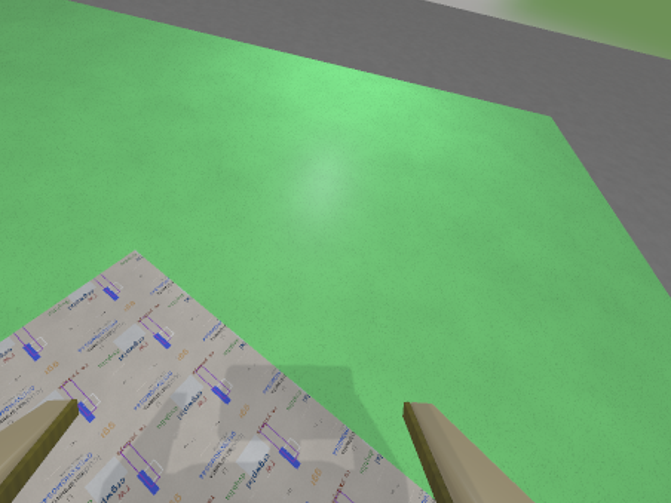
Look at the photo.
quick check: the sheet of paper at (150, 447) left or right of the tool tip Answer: left
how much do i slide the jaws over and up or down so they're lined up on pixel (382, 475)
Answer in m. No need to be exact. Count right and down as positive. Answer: +0.07, +0.12
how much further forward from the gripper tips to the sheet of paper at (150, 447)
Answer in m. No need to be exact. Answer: 0.08
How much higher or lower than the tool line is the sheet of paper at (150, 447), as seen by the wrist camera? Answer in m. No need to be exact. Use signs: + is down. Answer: +0.10
